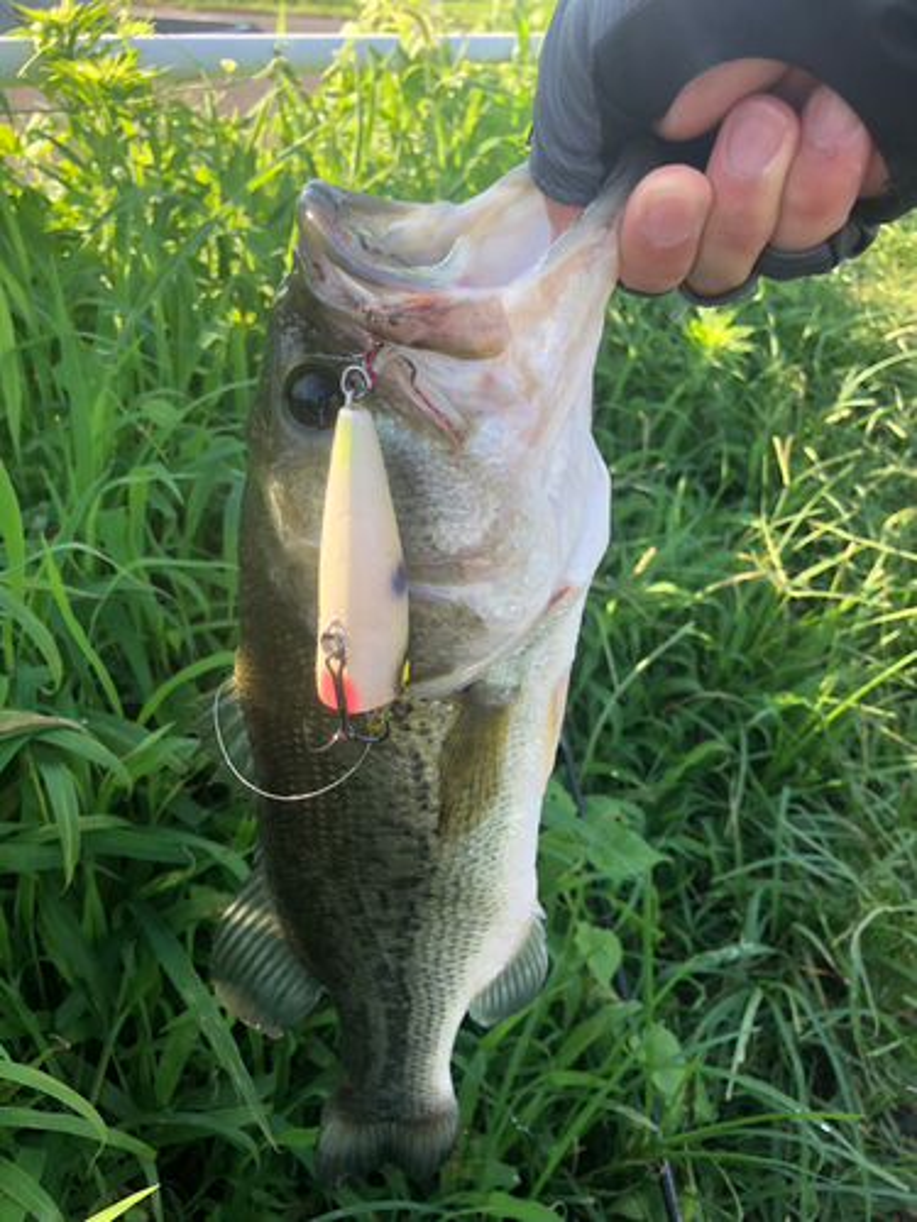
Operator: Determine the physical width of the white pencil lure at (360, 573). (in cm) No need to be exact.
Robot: Approx. 2cm.
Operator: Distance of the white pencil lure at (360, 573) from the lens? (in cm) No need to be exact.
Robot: Approx. 29cm.
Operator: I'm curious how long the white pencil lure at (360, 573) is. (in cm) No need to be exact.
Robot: Approx. 8cm.
